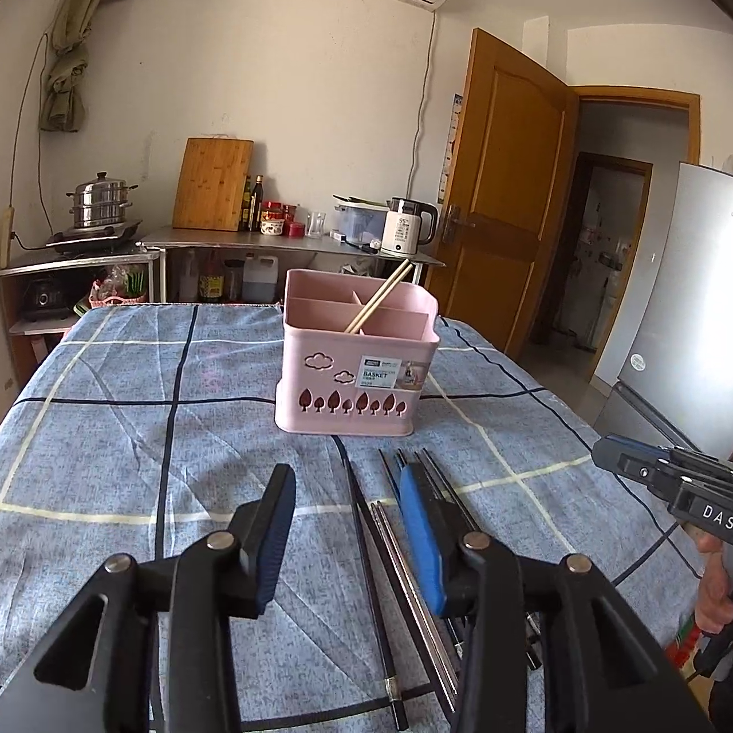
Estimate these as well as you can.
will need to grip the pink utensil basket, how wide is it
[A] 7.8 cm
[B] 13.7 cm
[B] 13.7 cm
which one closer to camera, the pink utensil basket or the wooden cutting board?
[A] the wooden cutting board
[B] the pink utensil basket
[B] the pink utensil basket
